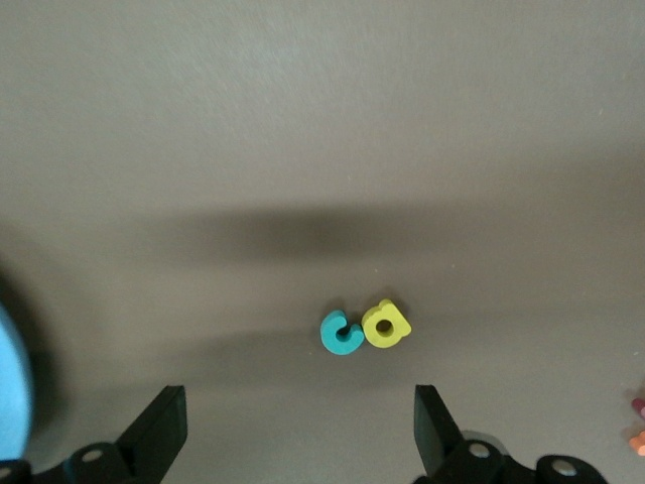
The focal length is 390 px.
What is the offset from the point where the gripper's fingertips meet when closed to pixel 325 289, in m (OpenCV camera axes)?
(0.010, -0.037, 0.061)

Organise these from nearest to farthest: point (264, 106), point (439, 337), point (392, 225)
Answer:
point (264, 106)
point (392, 225)
point (439, 337)

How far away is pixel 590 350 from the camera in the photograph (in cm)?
25.2

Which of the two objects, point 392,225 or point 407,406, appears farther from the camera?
point 407,406

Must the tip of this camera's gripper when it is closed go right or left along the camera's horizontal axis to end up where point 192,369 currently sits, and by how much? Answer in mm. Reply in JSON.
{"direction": "left", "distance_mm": 68}

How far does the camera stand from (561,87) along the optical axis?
208mm

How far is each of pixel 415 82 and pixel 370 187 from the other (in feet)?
0.192

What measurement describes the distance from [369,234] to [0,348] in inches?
7.62

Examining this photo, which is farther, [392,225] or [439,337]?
[439,337]

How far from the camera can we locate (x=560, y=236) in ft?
0.753

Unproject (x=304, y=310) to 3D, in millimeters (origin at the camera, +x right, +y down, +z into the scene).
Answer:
(-12, 37, 227)

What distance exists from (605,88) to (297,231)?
18.4 cm

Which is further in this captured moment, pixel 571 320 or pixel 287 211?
pixel 571 320

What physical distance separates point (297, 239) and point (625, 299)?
0.210m

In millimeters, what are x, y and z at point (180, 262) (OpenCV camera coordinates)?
(-79, 9, 213)

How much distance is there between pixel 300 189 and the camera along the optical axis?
21.0cm

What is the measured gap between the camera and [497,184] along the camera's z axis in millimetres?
218

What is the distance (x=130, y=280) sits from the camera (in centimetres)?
21.3

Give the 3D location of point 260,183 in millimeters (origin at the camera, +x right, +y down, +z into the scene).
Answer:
(-34, -34, 207)

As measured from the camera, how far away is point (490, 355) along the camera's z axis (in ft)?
0.806

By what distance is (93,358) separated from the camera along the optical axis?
0.727 ft

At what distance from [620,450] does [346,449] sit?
0.197m

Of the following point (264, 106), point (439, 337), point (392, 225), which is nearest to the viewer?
point (264, 106)

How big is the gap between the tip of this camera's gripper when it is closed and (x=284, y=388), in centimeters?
8.0

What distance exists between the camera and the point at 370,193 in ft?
0.700

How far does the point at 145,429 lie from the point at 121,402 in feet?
0.446

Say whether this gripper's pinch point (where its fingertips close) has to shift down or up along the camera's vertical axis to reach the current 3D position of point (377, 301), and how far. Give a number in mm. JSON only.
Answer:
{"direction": "up", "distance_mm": 30}
